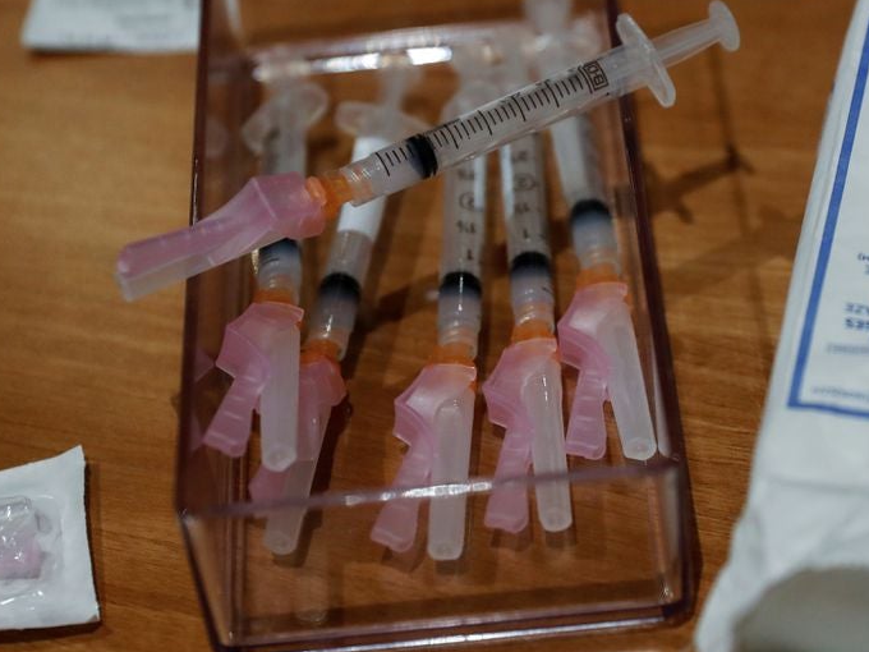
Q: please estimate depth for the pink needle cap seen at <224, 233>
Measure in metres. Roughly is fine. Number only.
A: 0.43
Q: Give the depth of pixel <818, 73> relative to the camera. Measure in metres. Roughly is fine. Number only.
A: 0.52
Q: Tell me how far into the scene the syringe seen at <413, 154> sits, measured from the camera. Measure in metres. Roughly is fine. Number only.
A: 0.45
